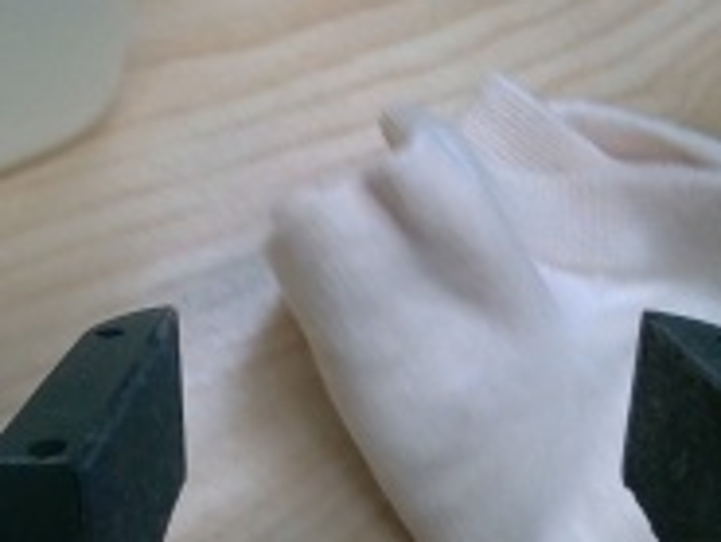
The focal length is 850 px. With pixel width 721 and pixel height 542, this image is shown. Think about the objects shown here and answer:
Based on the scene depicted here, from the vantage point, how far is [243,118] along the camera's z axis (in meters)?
0.170

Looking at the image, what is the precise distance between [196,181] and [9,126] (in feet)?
0.115

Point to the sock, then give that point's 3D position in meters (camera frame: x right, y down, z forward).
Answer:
(496, 341), at (0.018, 0.009, 0.114)

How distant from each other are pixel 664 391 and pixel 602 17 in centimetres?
15.5

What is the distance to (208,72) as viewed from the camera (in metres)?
0.175

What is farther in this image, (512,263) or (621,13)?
(621,13)

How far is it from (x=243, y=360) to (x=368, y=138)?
2.32 inches

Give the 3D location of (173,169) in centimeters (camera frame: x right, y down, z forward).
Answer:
(-3.5, -1.9, 15.8)

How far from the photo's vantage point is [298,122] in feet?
0.569

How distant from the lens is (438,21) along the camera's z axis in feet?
0.667

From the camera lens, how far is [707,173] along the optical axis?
5.68 inches

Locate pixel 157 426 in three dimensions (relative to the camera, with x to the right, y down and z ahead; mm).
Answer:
(-21, 16, 87)

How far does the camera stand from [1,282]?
136 mm

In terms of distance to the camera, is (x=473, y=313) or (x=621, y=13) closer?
(x=473, y=313)

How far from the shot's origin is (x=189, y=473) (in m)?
0.127

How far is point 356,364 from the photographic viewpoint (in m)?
0.107

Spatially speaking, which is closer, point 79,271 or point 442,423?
point 442,423

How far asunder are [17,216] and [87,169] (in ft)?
0.052
